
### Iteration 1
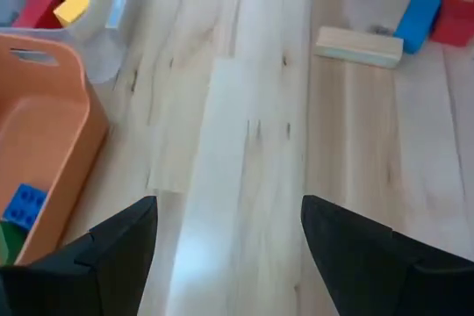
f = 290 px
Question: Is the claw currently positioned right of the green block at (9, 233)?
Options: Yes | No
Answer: Yes

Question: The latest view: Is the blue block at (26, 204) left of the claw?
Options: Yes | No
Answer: Yes


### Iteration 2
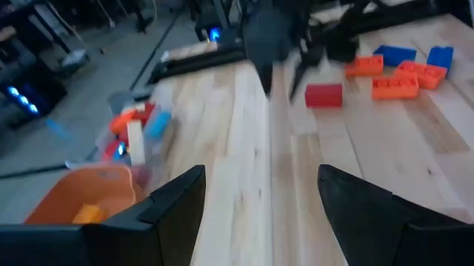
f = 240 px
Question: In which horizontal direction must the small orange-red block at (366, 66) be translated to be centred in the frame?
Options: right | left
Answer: left

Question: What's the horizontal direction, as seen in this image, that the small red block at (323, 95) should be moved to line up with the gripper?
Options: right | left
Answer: left

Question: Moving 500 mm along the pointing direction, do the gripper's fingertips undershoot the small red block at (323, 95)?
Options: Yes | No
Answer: No

